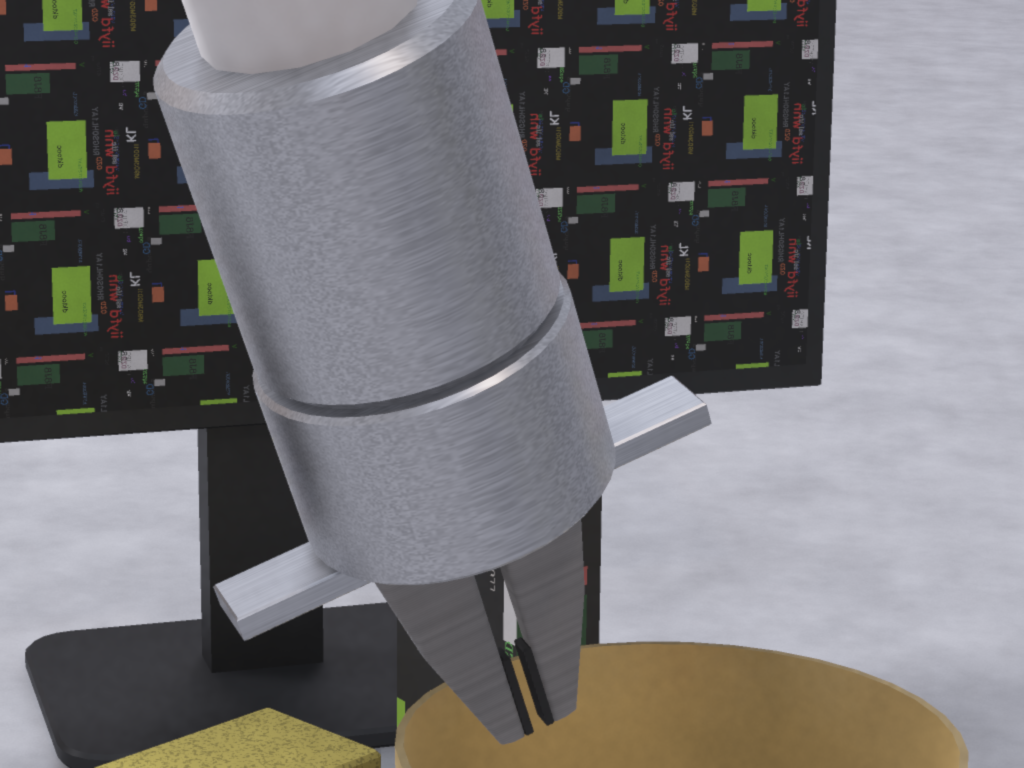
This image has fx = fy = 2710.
Q: Report the depth value at point (541, 474).
(1) 918 millimeters
(2) 333 millimeters
(3) 553 millimeters
A: (3)
Q: depth of point (730, 399)
(1) 3670 millimeters
(2) 7316 millimeters
(3) 14583 millimeters
(4) 1841 millimeters
A: (4)
Q: What distance is point (727, 665) from the camera at?
(1) 1750 millimeters
(2) 1043 millimeters
A: (2)
Q: Say the depth of point (287, 316).
(1) 533 millimeters
(2) 318 millimeters
A: (1)
Q: So how far away from us is point (807, 195) in this picture?
(1) 552 millimeters
(2) 357 millimeters
(3) 1320 millimeters
(4) 854 millimeters
A: (3)
Q: Along the camera's optical axis, how much farther is point (454, 765) than point (431, 360)?
(1) 836 millimeters
(2) 476 millimeters
A: (2)
Q: How far is point (431, 360) from point (287, 316)?
(1) 11 millimeters
(2) 49 millimeters
(3) 30 millimeters
(4) 18 millimeters
A: (3)
